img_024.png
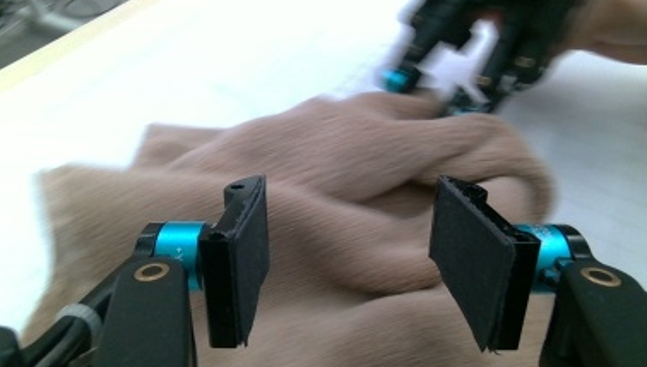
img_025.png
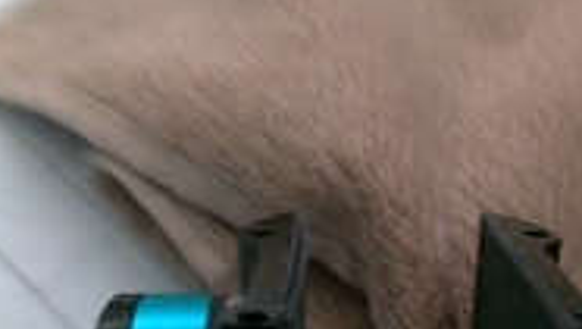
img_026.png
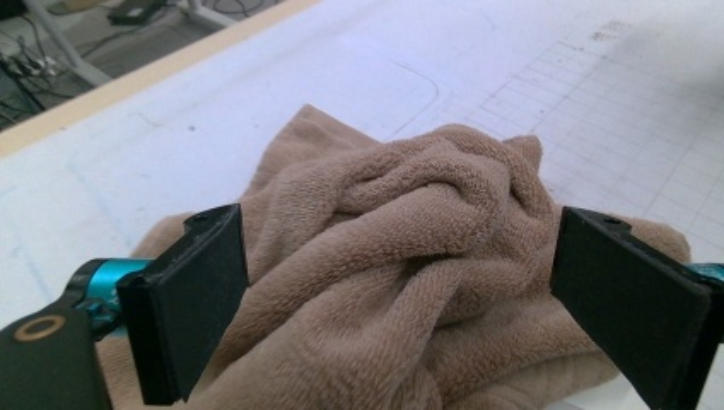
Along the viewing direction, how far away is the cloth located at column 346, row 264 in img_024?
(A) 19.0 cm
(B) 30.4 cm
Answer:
A
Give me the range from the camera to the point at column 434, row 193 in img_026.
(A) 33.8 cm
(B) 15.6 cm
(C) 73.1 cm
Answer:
B
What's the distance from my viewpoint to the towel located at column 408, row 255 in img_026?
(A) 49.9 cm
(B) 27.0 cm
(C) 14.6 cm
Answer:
C
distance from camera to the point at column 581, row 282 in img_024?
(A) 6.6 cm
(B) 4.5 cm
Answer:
A
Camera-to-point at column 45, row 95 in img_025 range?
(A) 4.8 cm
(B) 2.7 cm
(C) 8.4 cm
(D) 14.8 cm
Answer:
D
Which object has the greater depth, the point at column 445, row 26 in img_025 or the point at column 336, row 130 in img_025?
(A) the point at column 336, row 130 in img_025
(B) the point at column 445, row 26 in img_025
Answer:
B
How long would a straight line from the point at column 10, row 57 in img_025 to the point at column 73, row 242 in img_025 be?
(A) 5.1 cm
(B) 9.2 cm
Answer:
A
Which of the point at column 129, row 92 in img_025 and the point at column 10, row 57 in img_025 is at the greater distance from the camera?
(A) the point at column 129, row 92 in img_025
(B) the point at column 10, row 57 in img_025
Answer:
B
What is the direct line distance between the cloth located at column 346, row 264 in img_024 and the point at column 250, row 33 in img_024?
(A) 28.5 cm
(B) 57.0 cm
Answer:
A
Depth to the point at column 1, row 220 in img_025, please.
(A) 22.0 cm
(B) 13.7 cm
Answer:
B
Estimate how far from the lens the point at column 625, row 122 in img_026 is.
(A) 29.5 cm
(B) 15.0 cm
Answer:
A
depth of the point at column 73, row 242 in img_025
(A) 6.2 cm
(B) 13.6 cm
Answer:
B
